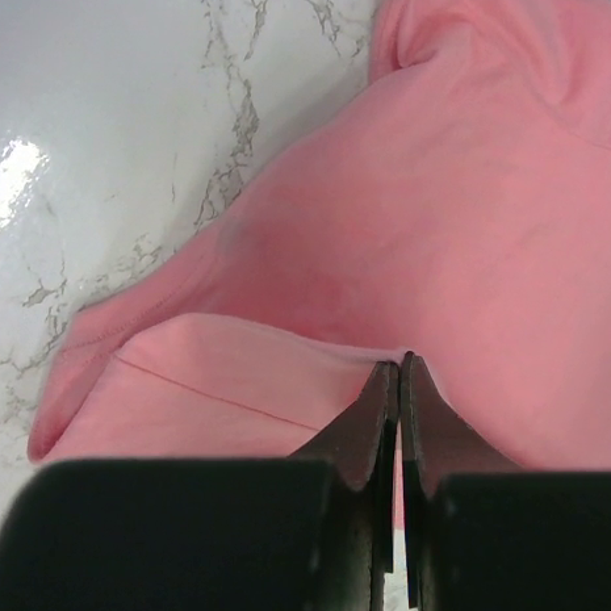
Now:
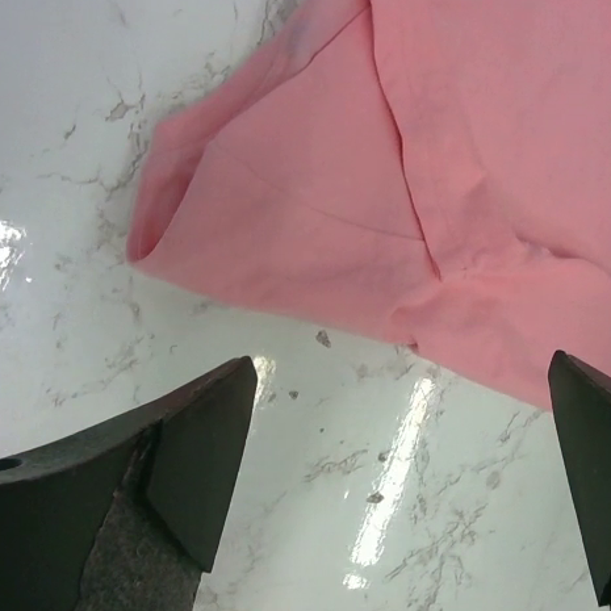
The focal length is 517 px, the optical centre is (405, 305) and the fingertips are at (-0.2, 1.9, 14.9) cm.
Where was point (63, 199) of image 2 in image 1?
out of view
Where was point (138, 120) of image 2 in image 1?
[57, 303]
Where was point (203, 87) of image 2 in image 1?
[129, 269]
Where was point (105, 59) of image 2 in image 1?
[26, 248]
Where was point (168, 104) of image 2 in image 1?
[91, 287]
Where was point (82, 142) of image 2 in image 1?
out of view
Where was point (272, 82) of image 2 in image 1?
[199, 277]
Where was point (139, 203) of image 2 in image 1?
[46, 396]
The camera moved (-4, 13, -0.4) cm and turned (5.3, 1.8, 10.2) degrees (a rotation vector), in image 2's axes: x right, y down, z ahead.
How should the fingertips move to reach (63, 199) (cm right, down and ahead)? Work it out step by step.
In image 1: out of view, so can't triangulate
Estimated depth ≈ 21.3 cm
Right of the camera ≈ -14.3 cm
Down from the camera ≈ -4.4 cm
From the fingertips = (right, down, depth) - fingertips = (-14.3, -4.4, 21.3) - (-0.2, 1.9, 14.9) = (-14.1, -6.3, 6.4) cm
Between the fingers? no
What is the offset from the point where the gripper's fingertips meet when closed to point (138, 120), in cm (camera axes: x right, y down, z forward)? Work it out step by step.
In image 1: (57, 303)
Lens distortion: small
Without the rotation = (57, 303) rotated by (-5.3, -1.8, -10.2) degrees = (39, 416)
Parallax in y = 416 - 120 = 296 px
Pixels from centre = 416 - 305 = 111 px
Depth = (focal length × move down - pixels from centre × move ahead) / parallax = (517 × 13 - 111 × (-0.4)) / 296 = (6721 - (-44.4)) / 296 = 6765.4 / 296 = 22.9 cm
Right of the camera ≈ -12.0 cm
Down from the camera ≈ -8.3 cm
From the fingertips = (right, down, depth) - fingertips = (-12.0, -8.3, 22.9) - (-0.2, 1.9, 14.9) = (-11.8, -10.2, 8.0) cm
Between the fingers? no
